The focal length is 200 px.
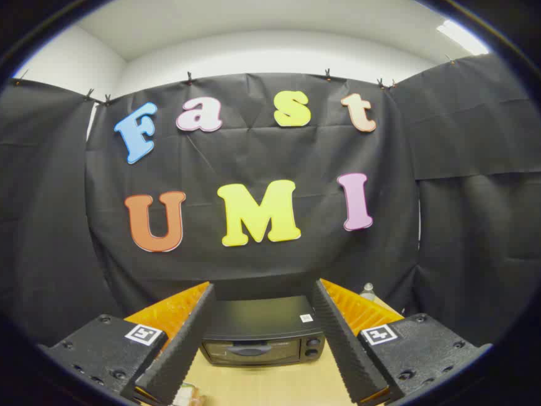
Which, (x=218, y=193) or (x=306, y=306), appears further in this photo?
(x=218, y=193)

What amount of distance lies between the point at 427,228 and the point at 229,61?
167.6 cm

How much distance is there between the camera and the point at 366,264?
36.20 inches

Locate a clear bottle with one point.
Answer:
(367, 290)

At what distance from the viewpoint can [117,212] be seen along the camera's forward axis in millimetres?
798

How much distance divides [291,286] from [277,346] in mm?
470

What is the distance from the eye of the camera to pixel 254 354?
0.34 metres

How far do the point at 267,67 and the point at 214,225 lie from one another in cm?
114.4

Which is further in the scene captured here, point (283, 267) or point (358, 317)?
point (283, 267)

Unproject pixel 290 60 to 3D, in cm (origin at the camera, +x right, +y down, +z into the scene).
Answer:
(14.3, -112.0, 105.3)

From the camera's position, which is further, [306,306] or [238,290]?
[238,290]

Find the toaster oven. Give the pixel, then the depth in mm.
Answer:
[261, 333], 408 mm

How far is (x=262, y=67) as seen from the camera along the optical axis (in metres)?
1.02

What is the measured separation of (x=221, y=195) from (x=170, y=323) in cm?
83.0

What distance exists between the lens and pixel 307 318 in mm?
462

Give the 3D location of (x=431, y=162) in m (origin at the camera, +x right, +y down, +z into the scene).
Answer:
(0.888, -0.264, 0.841)

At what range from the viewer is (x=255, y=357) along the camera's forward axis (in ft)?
1.24

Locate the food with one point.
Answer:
[188, 400]

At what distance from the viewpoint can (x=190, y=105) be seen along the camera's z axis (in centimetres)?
92.0

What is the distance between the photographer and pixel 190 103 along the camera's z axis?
921mm
